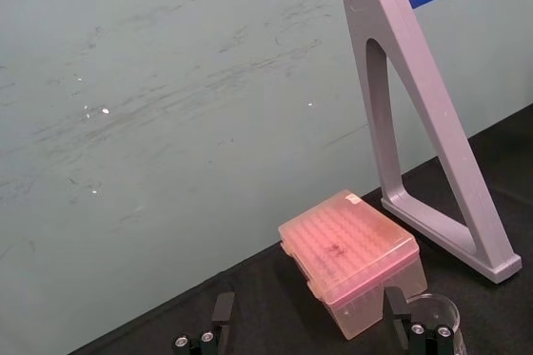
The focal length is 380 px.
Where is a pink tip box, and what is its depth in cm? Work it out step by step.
Pixel: (349, 250)
Edges: (308, 287), (400, 227)
Size in the image = √((400 − 308)² + (287 − 227)²) = 110 px
Actual size ≈ 8.0 cm
Distance from the camera = focal length × actual size ÷ size in the image = 380 × 8.0 ÷ 110 = 27.6 cm
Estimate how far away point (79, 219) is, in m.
0.652
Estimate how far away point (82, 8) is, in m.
0.564
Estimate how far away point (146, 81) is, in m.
0.617
